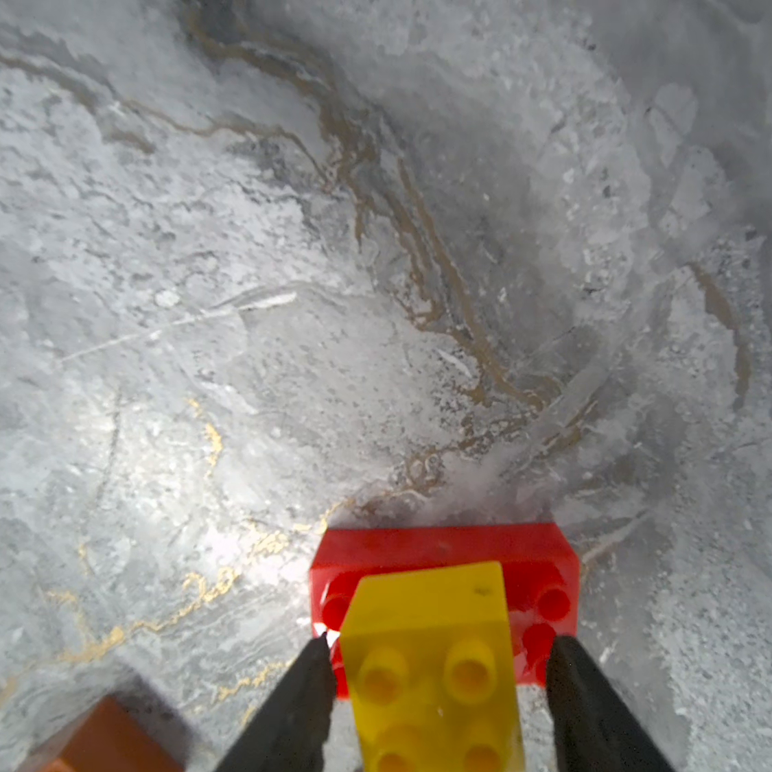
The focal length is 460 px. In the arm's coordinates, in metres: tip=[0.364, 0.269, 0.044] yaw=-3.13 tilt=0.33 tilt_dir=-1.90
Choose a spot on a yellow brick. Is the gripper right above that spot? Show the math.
Yellow brick: at (427, 639)
Where the gripper would land: (450, 665)
Offset right in the image ≈ -0.006 m
Offset up in the image ≈ 0.012 m
Image right, in the arm's axes = (cos(yaw), sin(yaw)) = (cos(-3.13), sin(-3.13)) = (-1.000, -0.012)
Image up, in the arm's axes = (-sin(yaw), cos(yaw)) = (0.012, -1.000)
Move = offset right * image right + offset up * image up = -0.006 * (-1.000, -0.012) + 0.012 * (0.012, -1.000) = (0.006, -0.012) m
Target = tip + move = (0.364, 0.269) + (0.006, -0.012) = (0.370, 0.257) m
Distance to move = sqrt(0.006^2 + (-0.012)^2) = 0.013 m
Lined up (within 0.02 m)? 0.013 < 0.02, so yes
